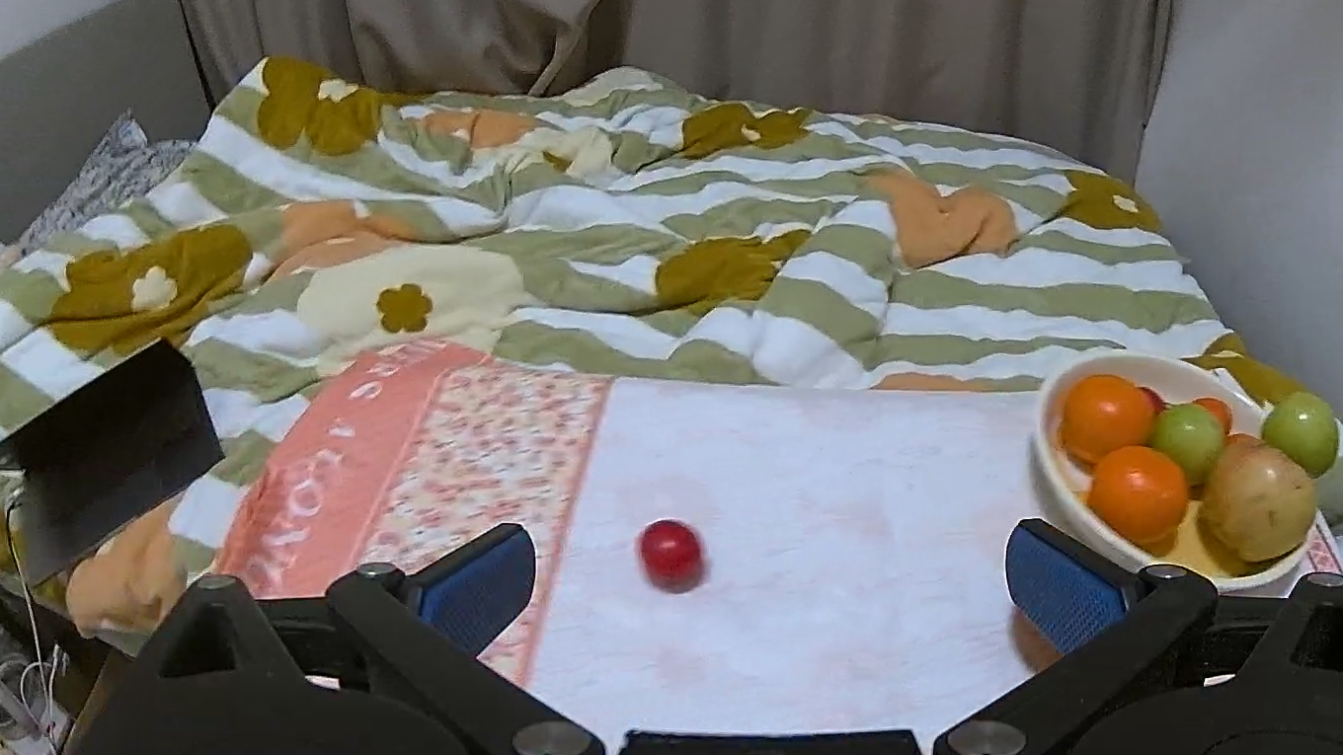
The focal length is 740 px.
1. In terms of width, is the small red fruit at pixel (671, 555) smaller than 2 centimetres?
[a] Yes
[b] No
[b]
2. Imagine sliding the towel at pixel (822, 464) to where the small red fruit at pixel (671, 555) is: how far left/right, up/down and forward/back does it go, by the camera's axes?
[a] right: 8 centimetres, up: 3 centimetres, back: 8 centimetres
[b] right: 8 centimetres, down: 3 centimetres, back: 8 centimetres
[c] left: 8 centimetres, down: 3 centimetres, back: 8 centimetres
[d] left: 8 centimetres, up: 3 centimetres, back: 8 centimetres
[c]
